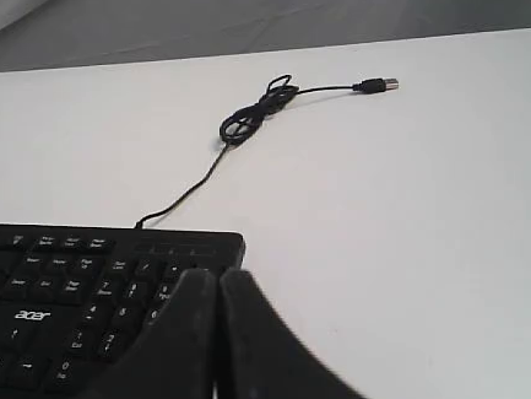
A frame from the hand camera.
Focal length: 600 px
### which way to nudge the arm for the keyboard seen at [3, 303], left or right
Left

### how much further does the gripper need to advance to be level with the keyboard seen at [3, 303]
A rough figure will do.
0.22 metres

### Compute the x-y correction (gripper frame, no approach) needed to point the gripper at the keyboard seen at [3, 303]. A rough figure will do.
Left 0.12 metres; down 0.13 metres

